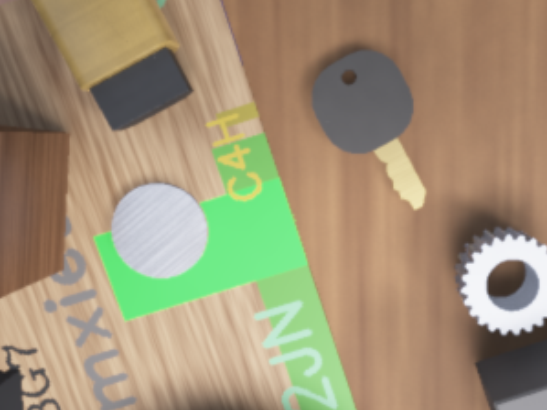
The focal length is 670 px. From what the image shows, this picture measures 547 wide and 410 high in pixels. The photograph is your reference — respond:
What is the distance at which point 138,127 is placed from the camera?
0.18 m

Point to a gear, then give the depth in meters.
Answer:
[525,297], 0.168 meters

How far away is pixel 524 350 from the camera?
0.17 m

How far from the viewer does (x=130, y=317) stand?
0.19 meters

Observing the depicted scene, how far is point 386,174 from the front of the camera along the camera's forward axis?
17.9cm

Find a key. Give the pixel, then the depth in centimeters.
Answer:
[370, 114], 17.4 centimeters

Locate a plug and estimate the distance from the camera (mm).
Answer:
(108, 28), 168 mm

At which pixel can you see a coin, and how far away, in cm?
[160, 229], 18.4 cm

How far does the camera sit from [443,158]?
176mm

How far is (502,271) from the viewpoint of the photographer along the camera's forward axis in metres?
0.18

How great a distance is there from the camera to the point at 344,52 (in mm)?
177
